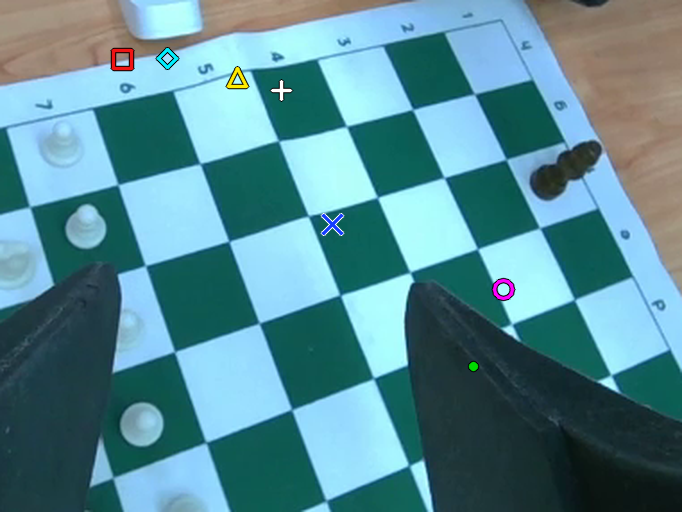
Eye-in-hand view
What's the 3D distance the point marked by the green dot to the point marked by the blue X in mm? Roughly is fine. 245mm
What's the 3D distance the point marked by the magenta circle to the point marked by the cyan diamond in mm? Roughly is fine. 186mm
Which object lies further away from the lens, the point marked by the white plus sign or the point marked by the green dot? the point marked by the white plus sign
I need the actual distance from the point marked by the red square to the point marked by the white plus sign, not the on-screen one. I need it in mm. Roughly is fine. 74mm
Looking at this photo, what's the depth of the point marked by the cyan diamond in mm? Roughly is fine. 341mm
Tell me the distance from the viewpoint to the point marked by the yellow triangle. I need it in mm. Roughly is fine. 347mm
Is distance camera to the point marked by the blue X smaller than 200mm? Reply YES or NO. NO
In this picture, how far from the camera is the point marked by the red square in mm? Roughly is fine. 335mm
